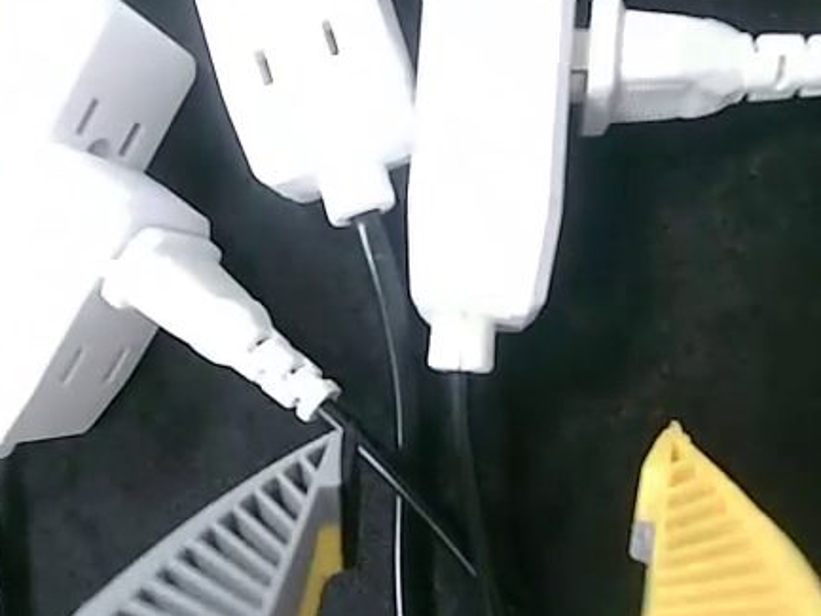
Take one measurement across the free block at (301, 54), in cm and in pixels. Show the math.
Real size ~ 3.1 cm
Endpoints: (218, 81), (398, 23)
Size in pixels = sqrt((398 - 218)**2 + (81 - 23)**2) = 189 px
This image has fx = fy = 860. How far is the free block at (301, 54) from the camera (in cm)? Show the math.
Depth = focal length * real size / size in pixels = 860 * 3.1 / 189 = 14.1 cm
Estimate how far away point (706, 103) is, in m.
0.126
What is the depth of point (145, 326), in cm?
15.5
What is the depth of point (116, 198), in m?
0.137
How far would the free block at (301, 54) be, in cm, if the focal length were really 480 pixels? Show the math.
Depth = focal length * real size / size in pixels = 480 * 3.1 / 189 = 7.9 cm
